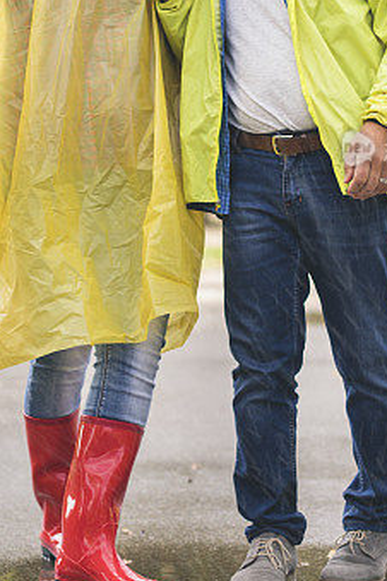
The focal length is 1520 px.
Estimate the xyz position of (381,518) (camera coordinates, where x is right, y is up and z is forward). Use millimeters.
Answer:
(504, -609, 4191)

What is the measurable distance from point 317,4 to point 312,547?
1.66 m

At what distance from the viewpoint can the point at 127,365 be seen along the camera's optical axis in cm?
409

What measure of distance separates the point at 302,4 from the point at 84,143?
0.69 metres

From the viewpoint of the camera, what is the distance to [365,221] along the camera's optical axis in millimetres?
3953

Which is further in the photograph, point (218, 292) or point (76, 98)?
point (218, 292)

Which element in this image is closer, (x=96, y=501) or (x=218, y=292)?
(x=96, y=501)

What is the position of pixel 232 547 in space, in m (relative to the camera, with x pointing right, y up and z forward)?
(0.11, -0.75, 4.56)

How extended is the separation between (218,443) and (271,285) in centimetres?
248

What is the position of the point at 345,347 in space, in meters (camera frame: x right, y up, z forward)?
(0.40, -0.15, 4.06)

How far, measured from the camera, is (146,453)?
6.15 meters

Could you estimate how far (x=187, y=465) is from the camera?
19.4ft

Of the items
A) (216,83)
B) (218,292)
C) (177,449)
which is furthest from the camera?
(218,292)

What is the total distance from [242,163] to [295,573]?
3.69ft

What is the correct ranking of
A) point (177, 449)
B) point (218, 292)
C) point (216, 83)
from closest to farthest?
point (216, 83) < point (177, 449) < point (218, 292)

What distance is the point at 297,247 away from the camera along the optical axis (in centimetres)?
405

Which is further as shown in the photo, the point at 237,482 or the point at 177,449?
the point at 177,449

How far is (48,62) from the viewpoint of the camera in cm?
400

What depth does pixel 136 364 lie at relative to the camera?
4092 mm

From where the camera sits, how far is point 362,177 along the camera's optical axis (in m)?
3.75

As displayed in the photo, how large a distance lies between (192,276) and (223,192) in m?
0.26

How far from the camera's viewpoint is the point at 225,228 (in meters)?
4.03

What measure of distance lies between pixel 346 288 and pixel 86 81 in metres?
0.87
